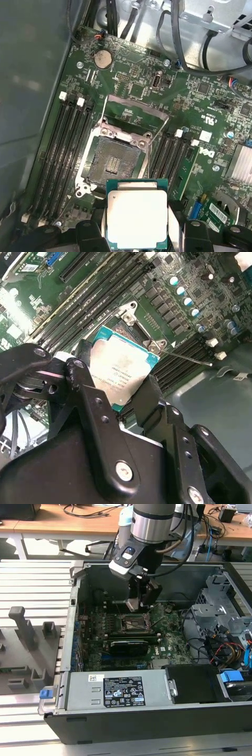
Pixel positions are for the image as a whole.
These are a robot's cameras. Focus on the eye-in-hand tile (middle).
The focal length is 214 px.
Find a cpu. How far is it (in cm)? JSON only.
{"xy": [122, 370], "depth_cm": 14.3}
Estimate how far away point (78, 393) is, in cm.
8.8
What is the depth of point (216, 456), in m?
0.098
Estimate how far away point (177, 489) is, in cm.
6.7
